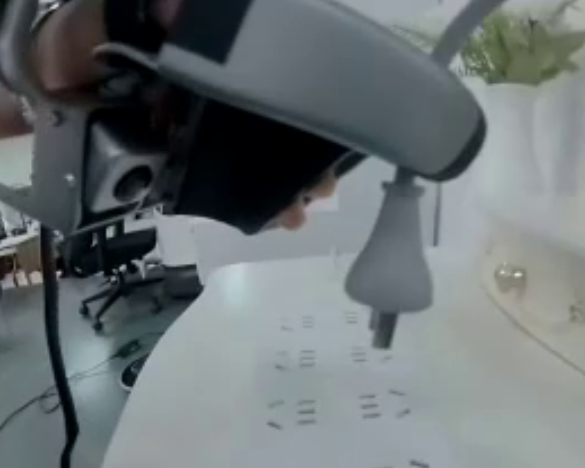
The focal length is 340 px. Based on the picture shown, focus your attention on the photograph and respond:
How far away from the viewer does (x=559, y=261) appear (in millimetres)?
190

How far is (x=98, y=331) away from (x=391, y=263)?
2.380m

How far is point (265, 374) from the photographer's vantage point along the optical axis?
212mm

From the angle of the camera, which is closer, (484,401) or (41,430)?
(484,401)

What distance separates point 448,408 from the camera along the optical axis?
16.3cm

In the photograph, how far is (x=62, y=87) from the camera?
0.133m

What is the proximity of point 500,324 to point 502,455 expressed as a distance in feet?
0.453

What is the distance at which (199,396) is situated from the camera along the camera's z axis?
20.1 cm

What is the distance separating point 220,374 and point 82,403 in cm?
163.7

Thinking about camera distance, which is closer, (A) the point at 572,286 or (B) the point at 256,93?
(B) the point at 256,93

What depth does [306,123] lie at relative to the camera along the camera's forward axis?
9.7cm

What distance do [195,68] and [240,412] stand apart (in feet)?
0.559

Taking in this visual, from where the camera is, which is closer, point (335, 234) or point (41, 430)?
point (335, 234)

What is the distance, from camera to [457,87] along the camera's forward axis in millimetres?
86

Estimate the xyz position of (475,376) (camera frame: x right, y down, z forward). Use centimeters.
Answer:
(11.7, 8.9, 18.5)

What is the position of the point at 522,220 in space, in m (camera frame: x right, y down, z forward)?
(0.167, -0.016, 0.219)

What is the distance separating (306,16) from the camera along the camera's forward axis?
0.086 meters
